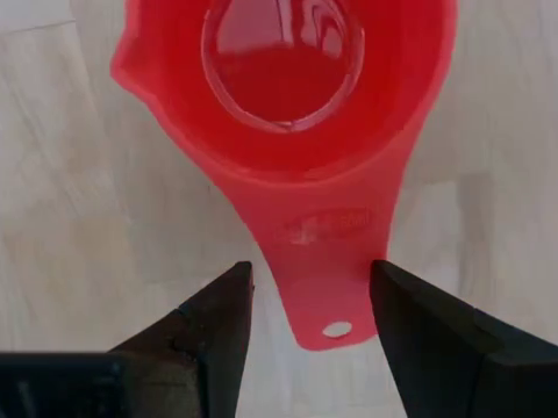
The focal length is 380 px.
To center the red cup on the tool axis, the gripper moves 6 mm to the left and 51 mm up.
